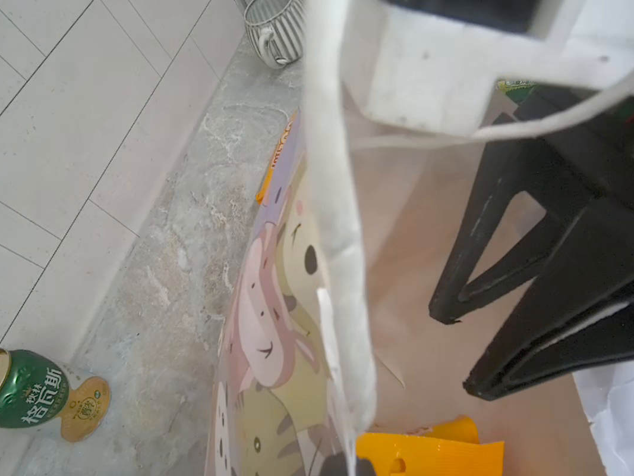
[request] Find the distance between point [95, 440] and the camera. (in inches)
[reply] 17 in
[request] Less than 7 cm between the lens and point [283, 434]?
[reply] no
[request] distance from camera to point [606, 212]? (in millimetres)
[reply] 95 mm
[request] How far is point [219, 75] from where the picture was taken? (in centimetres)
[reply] 74 cm
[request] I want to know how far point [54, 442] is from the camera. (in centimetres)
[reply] 45 cm
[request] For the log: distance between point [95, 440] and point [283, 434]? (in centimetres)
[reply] 38 cm
